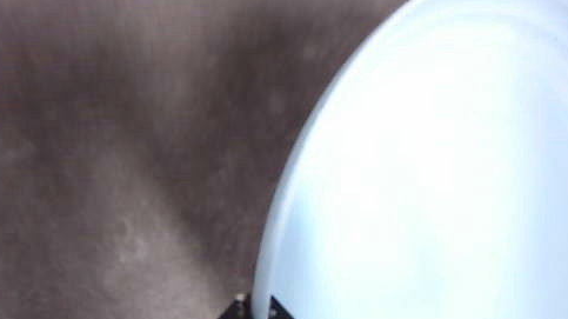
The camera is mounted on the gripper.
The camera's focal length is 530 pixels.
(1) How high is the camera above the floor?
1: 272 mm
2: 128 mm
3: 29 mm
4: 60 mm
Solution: 1: 272 mm
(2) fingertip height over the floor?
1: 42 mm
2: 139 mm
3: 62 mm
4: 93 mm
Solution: 2: 139 mm
